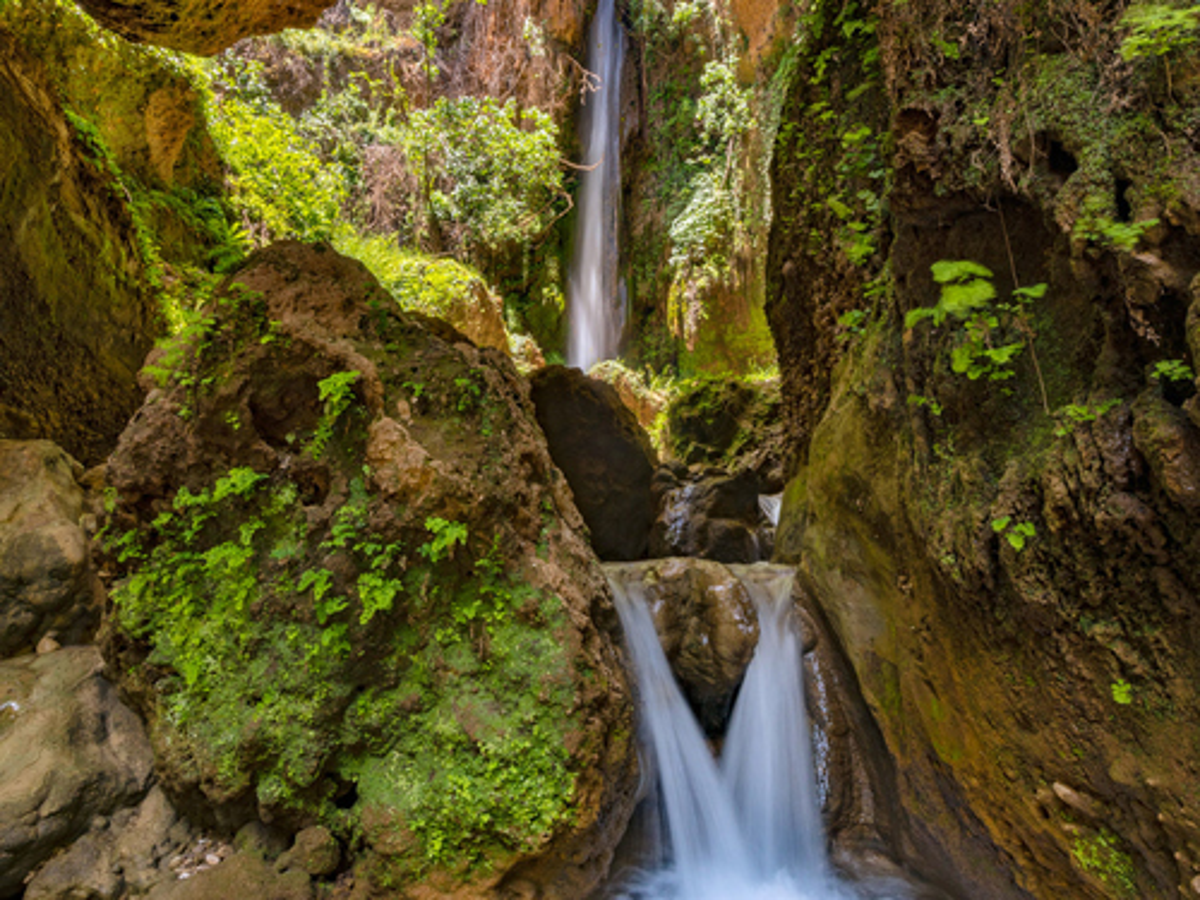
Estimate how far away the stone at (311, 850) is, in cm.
320.3
